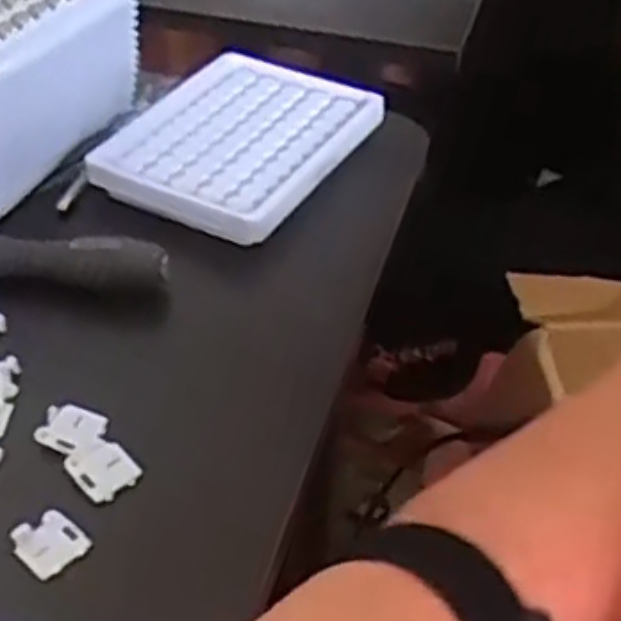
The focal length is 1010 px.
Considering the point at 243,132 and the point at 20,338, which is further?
the point at 243,132

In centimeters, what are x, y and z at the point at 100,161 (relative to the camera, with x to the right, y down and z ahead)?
(-9.8, -7.0, 46.8)

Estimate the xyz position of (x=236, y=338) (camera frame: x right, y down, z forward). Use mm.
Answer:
(-33, 12, 444)

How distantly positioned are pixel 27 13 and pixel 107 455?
0.212m

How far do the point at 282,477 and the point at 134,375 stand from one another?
82 millimetres

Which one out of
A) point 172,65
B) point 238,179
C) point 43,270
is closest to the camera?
point 43,270

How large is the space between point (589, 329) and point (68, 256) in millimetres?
377

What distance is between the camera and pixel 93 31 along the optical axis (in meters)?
0.486

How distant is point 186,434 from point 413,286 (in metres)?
0.487

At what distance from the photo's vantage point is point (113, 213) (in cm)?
48.7

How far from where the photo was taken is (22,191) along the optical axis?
1.550 ft

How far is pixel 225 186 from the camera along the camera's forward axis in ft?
1.540

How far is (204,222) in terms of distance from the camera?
1.512 feet

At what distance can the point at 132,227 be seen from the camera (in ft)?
1.597

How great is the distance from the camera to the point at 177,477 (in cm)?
47.1

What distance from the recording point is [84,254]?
423mm

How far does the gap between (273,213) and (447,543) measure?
8.99 inches

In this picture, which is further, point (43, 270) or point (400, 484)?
point (400, 484)

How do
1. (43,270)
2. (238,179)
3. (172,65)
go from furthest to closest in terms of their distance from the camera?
1. (172,65)
2. (238,179)
3. (43,270)

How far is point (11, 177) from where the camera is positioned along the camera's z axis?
46.1cm

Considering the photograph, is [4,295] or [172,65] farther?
[172,65]

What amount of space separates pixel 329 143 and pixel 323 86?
0.045 metres

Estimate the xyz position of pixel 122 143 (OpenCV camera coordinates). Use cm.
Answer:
(-9.0, -7.9, 47.8)
